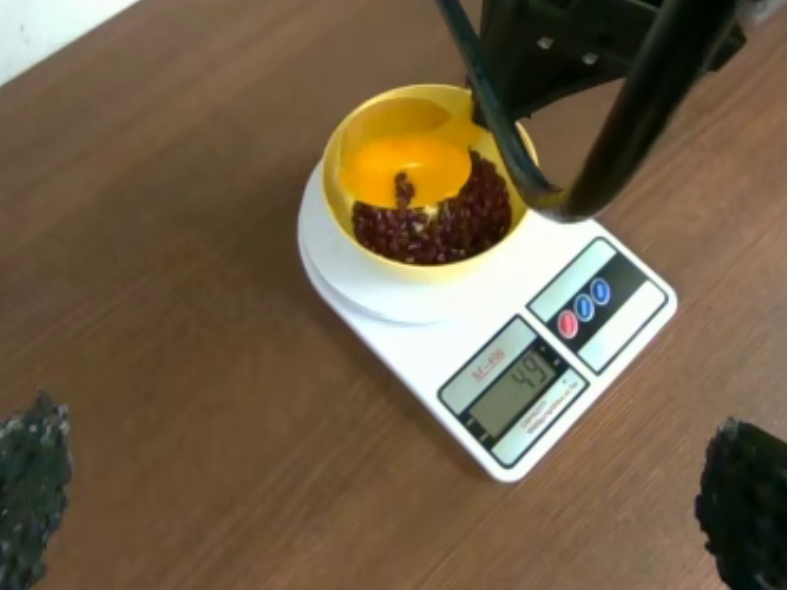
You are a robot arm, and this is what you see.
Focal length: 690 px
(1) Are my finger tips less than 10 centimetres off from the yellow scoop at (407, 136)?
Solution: No
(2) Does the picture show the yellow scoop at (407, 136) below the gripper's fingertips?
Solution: No
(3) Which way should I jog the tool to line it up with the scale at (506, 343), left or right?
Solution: Right
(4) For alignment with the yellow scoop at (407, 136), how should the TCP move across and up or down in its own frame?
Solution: Right 0.6 centimetres and down 7.0 centimetres
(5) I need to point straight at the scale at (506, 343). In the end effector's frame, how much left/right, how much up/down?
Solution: Right 6.2 centimetres and down 16.7 centimetres
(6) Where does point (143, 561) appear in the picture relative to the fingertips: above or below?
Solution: Below
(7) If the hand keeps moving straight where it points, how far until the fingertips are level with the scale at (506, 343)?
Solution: About 24.7 centimetres
